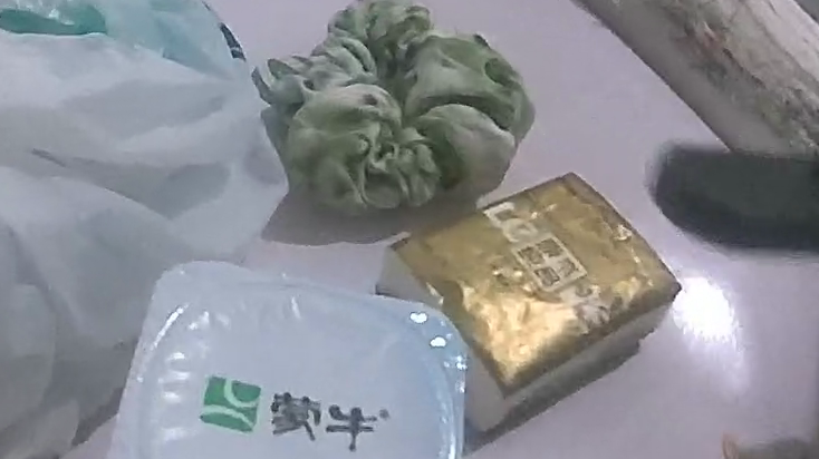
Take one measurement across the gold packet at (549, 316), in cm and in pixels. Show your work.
True span: about 5.7 cm
Opposite edges: (477, 209), (591, 379)
Span in pixels = sqrt((591 - 477)^2 + (379 - 209)^2) = 205 px
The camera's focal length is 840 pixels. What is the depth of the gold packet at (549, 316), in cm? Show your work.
Distance from the camera = focal length * true span / span in pixels = 840 * 5.7 / 205 = 23.4 cm
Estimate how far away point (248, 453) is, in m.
0.12
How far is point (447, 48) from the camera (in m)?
0.26
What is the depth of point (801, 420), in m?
0.25
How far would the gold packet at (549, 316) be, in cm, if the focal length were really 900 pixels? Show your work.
Distance from the camera = focal length * true span / span in pixels = 900 * 5.7 / 205 = 25.0 cm
